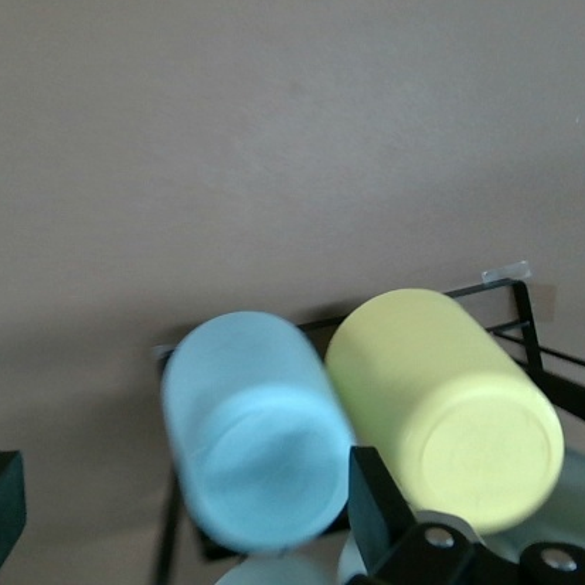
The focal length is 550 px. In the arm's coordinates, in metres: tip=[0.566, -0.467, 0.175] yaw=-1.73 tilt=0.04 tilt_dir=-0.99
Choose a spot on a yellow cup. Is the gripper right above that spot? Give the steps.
Yellow cup: pixel (466, 435)
Going straight down, the gripper lands at: (192, 421)
Offset right in the image ≈ 0.089 m
Offset up in the image ≈ 0.001 m
Image right, in the arm's axes = (cos(yaw), sin(yaw)) = (cos(-1.73), sin(-1.73)) = (-0.159, -0.987)
Image up, in the arm's axes = (-sin(yaw), cos(yaw)) = (0.987, -0.159)
Move = offset right × image right + offset up × image up = 0.089 × (-0.159, -0.987) + 0.001 × (0.987, -0.159) = (-0.013, -0.088) m
New position = tip + move = (0.566, -0.467) + (-0.013, -0.088) = (0.553, -0.555) m
Distance to move = √((-0.013)² + (-0.088)²) = 0.089 m
Lined up (within 0.02 m)? 0.089 ≥ 0.02, so no
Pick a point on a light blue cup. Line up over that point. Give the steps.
Light blue cup: pixel (262, 439)
Going straight down, the gripper lands at: (192, 421)
Offset right in the image ≈ 0.024 m
Offset up in the image ≈ -0.003 m
Image right, in the arm's axes = (cos(yaw), sin(yaw)) = (cos(-1.73), sin(-1.73)) = (-0.159, -0.987)
Image up, in the arm's axes = (-sin(yaw), cos(yaw)) = (0.987, -0.159)
Move = offset right × image right + offset up × image up = 0.024 × (-0.159, -0.987) + (-0.003) × (0.987, -0.159) = (-0.007, -0.023) m
New position = tip + move = (0.566, -0.467) + (-0.007, -0.023) = (0.559, -0.490) m
Distance to move = √((-0.007)² + (-0.023)²) = 0.024 m
Already lined up (within 0.02 m)? 0.024 ≥ 0.02, so no
